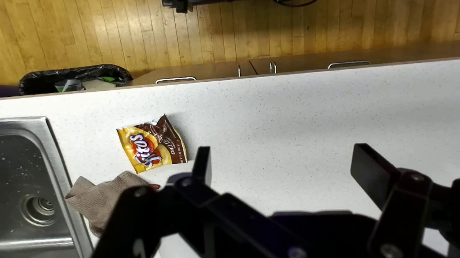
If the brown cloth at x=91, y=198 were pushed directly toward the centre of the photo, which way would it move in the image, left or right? right
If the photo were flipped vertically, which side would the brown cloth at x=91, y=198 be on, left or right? left
